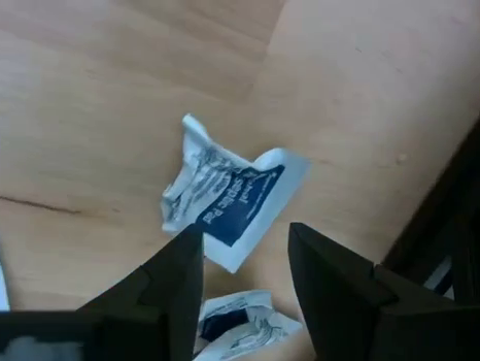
How far am I from the black frame rail, measured at the fingertips in mm? Format: JSON
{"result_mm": 79}

For alignment with the crumpled blue-printed packet, how should the TCP move across and up or down in its own frame in mm? Format: JSON Use signs: + is left and up.
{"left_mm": 8, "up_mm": 9}

If I'm looking through this camera, how far away is the crumpled blue-printed packet in mm? Format: JSON
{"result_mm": 115}

